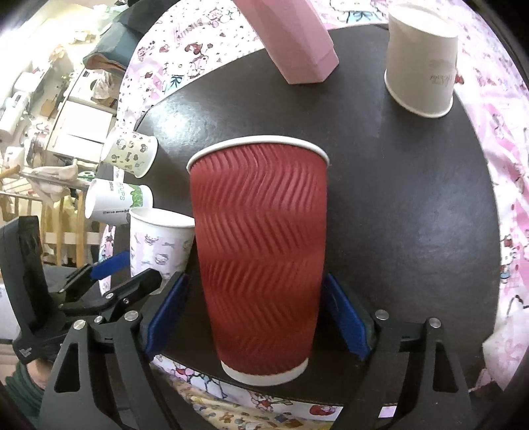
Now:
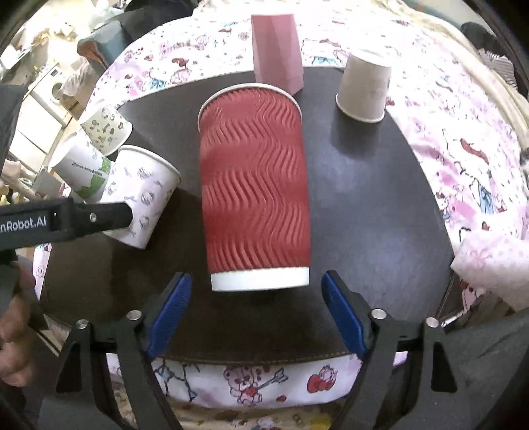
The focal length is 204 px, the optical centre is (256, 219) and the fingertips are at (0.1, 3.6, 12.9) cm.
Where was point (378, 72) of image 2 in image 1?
[438, 47]
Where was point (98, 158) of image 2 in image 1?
[126, 197]
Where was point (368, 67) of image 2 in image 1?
[423, 40]
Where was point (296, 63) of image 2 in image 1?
[317, 37]
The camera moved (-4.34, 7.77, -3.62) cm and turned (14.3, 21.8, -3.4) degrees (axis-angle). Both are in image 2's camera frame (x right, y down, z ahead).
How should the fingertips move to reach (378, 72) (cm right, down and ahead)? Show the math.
Same point in image 1: (438, 47)
Lens distortion: too large to triangulate
Depth by eye ≈ 14.4 cm
Right of the camera ≈ 13.0 cm
Down from the camera ≈ -15.7 cm
From the fingertips = (right, down, depth) - fingertips = (13.0, -15.7, 14.4) - (0.1, 3.6, 12.9) = (12.9, -19.3, 1.5) cm
Between the fingers? no
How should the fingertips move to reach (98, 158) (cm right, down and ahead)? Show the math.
Same point in image 1: (126, 197)
Lens distortion: too large to triangulate
Depth by eye ≈ 18.1 cm
Right of the camera ≈ -18.8 cm
Down from the camera ≈ -7.3 cm
From the fingertips = (right, down, depth) - fingertips = (-18.8, -7.3, 18.1) - (0.1, 3.6, 12.9) = (-18.9, -10.9, 5.2) cm
Between the fingers? no
